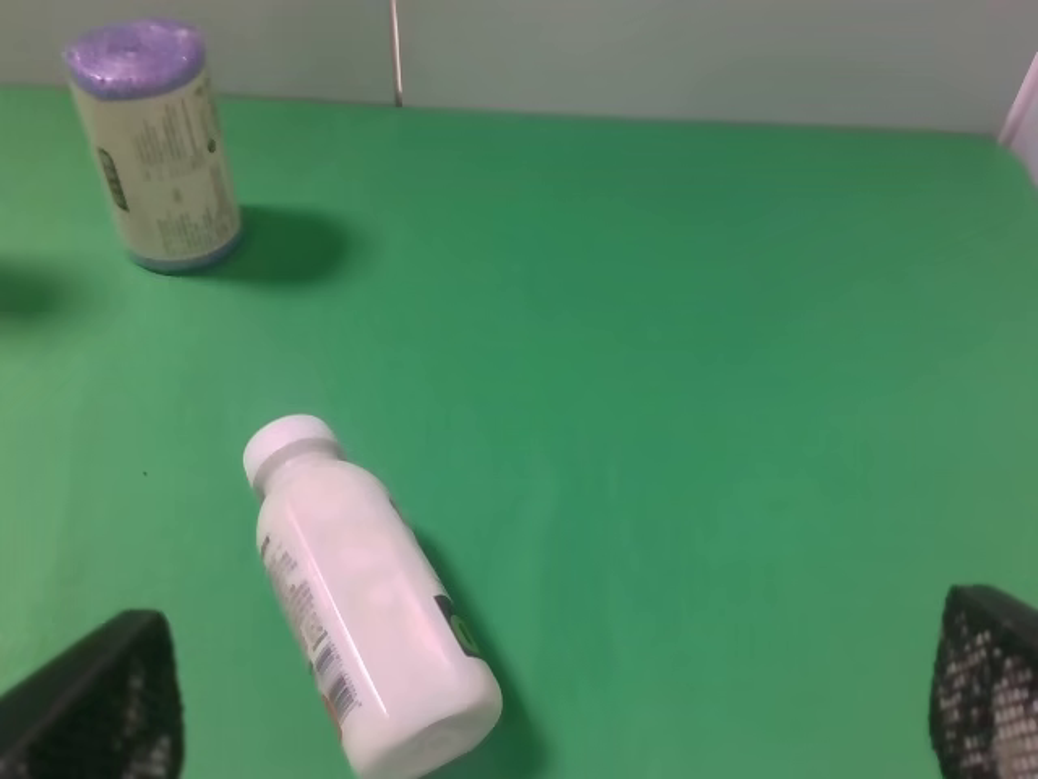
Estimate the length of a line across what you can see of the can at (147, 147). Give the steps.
Physical size ~ 5.7 cm
Edges: (95, 159), (219, 133)
Size in pixels = sqrt((219 - 95)**2 + (159 - 133)**2) = 127 px
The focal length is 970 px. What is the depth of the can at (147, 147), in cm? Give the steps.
Depth = focal length * physical size / size in pixels = 970 * 5.7 / 127 = 43.5 cm
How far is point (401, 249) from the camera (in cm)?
52.7
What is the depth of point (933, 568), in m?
0.398
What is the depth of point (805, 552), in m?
0.400
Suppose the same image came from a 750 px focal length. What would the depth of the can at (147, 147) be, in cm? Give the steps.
Depth = focal length * physical size / size in pixels = 750 * 5.7 / 127 = 33.7 cm
